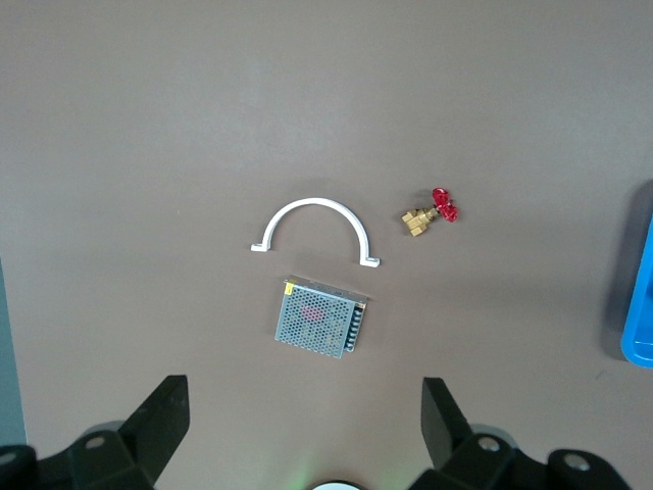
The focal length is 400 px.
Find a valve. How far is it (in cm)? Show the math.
Location: (418, 219)
Opposite edges: (406, 225), (451, 201)
Size in pixels = sqrt((451 - 406)^2 + (225 - 201)^2) = 51 px
Physical size: about 7.0 cm
Distance = focal length * physical size / size in pixels = 400 * 7.0 / 51 = 54.9 cm
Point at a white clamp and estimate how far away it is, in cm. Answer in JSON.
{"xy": [368, 260], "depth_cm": 59.1}
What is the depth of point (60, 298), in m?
0.724
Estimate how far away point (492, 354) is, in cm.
61.1
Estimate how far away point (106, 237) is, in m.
0.683
